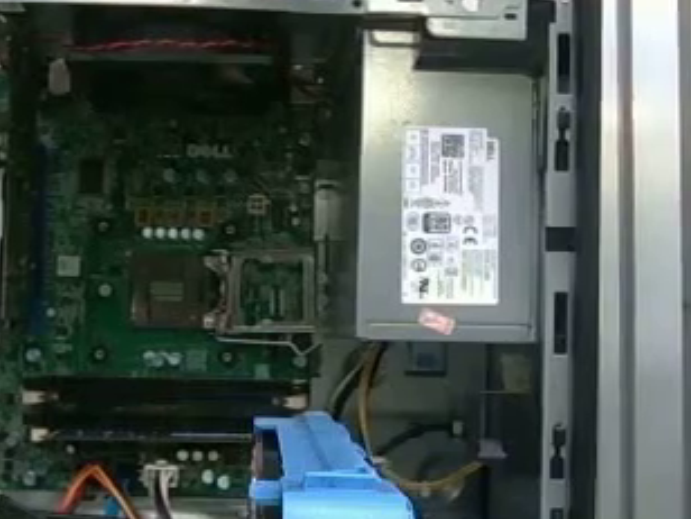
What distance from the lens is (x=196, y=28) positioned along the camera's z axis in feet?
1.274

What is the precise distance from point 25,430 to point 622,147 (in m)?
0.404

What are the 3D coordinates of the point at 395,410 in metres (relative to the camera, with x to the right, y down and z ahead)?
(0.030, 0.091, 0.537)

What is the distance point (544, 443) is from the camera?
0.384 metres

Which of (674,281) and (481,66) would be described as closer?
(481,66)

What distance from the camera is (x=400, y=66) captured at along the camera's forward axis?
400mm

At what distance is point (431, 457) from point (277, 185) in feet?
0.614

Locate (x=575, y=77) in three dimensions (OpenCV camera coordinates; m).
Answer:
(0.098, -0.078, 0.397)

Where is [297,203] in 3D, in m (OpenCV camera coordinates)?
(-0.029, -0.033, 0.530)

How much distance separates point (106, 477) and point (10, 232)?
0.141 metres

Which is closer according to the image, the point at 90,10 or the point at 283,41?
the point at 90,10

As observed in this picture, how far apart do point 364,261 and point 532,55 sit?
116 millimetres

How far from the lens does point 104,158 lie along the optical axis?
519 millimetres

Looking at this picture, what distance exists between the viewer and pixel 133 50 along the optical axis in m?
0.384

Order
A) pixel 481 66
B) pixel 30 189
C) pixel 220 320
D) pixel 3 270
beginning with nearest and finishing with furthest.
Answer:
pixel 481 66
pixel 3 270
pixel 30 189
pixel 220 320

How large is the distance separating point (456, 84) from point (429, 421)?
22.2cm

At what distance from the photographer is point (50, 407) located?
0.493 meters

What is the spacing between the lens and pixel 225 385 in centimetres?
51.3

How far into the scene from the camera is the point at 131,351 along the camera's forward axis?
0.512 metres

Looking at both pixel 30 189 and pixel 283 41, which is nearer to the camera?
pixel 283 41

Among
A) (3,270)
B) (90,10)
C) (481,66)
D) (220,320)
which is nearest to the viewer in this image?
(90,10)

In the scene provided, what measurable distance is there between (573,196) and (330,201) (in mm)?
179

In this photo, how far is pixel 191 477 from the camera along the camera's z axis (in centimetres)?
50.3
